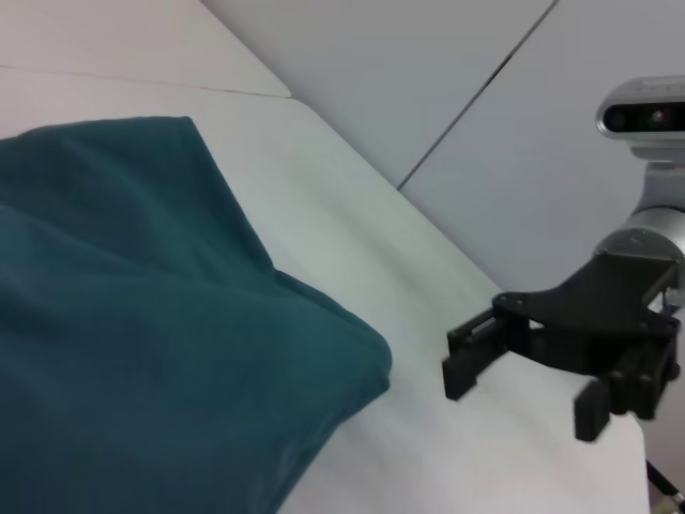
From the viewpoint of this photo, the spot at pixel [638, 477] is 25 inches away.
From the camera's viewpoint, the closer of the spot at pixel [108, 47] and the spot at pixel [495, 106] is the spot at pixel [108, 47].
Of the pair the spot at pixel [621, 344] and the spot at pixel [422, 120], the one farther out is the spot at pixel [422, 120].
